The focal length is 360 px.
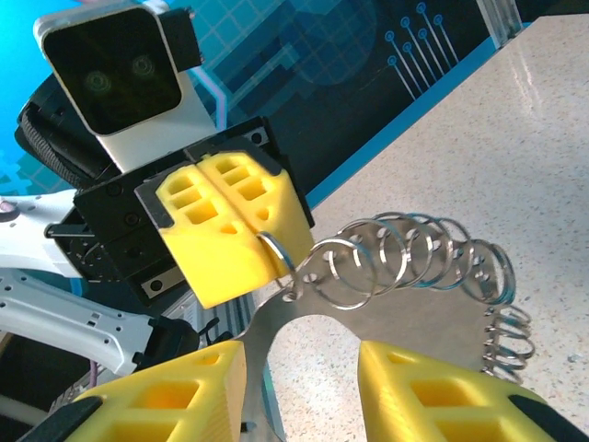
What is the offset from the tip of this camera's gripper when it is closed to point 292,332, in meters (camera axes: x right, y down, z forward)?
(-0.007, 0.119, 0.419)

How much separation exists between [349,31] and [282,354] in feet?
1.837

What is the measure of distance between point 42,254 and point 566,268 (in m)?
0.460

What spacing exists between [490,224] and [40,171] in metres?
0.712

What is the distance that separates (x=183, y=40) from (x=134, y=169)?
0.058 metres

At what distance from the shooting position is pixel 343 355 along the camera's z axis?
1.417ft

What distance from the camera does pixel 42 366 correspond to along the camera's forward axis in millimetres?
1811

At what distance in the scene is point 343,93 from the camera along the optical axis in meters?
0.692

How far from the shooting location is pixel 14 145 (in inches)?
23.51

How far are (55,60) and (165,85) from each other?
0.129ft

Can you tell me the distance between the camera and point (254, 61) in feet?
2.068

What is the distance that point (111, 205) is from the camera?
15.6cm

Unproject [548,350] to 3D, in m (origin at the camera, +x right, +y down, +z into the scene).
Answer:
(0.215, 0.107, 0.303)

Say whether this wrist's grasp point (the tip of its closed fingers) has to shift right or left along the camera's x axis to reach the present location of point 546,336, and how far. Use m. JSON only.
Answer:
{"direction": "right", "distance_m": 0.217}

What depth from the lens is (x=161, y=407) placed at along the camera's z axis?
7.2 centimetres

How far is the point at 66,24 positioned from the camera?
0.123 meters

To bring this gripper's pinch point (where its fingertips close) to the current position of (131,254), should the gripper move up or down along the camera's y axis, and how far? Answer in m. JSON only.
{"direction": "up", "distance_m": 0.021}

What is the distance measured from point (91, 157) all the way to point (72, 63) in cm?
9.6

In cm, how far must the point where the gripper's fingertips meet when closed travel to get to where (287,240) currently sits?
3.9

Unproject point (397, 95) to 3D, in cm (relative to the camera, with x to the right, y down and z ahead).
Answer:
(20.3, -26.0, 72.1)

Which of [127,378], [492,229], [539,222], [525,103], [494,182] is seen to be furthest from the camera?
[525,103]

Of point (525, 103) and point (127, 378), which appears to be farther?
point (525, 103)

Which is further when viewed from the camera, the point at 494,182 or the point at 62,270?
the point at 494,182

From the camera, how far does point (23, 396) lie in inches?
69.59

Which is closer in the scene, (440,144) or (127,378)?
(127,378)

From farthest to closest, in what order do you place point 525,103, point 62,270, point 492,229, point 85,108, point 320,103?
1. point 320,103
2. point 525,103
3. point 492,229
4. point 62,270
5. point 85,108

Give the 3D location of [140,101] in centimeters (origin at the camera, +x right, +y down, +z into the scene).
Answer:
(-6.5, -5.2, 15.0)
